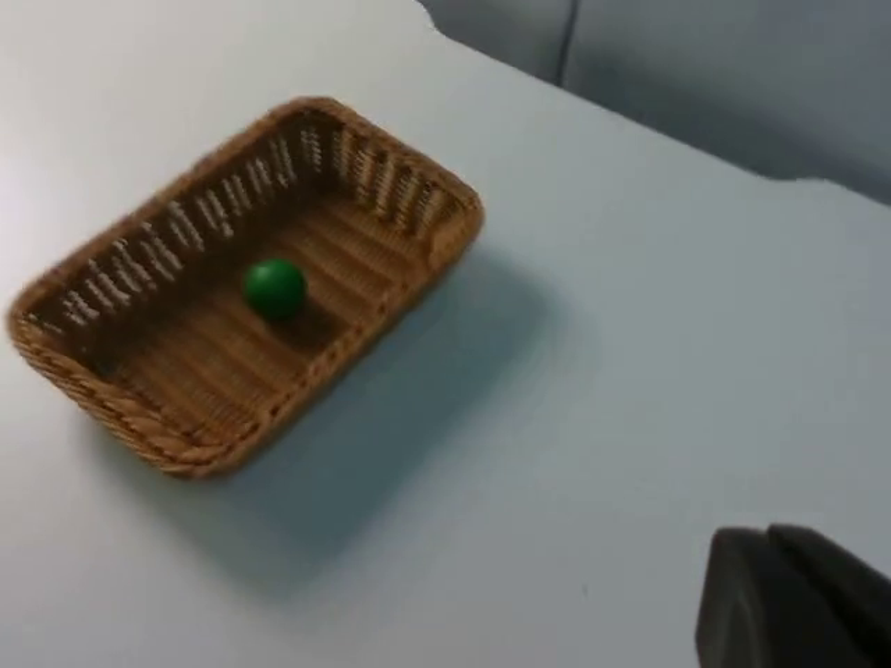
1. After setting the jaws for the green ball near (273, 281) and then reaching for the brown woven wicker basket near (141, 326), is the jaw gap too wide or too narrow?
Too narrow
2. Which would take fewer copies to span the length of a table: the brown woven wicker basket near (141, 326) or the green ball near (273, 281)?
The brown woven wicker basket
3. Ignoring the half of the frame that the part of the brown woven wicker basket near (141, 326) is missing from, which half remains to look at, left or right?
Left
